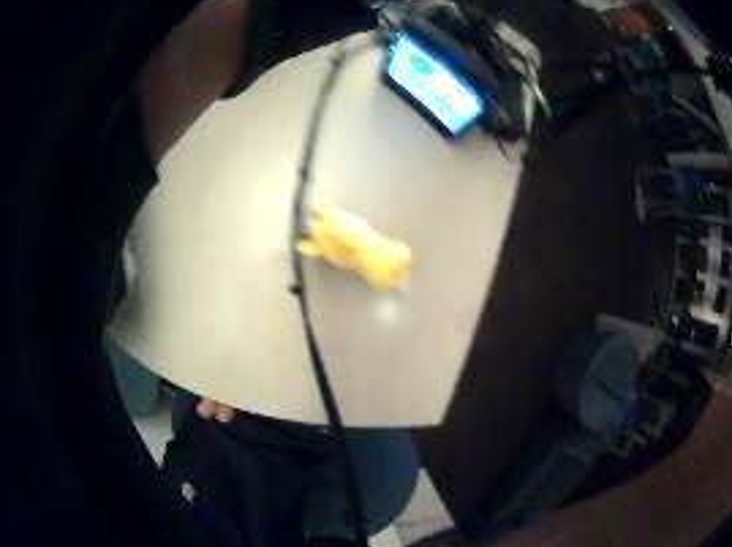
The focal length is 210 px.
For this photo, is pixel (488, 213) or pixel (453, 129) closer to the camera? pixel (453, 129)
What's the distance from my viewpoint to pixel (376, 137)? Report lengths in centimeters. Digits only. 21.0
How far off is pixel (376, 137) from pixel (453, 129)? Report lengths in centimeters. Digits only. 8.8
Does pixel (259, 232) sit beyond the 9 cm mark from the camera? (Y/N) Y
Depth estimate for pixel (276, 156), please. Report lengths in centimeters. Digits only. 20.7
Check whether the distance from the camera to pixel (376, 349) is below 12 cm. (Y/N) N
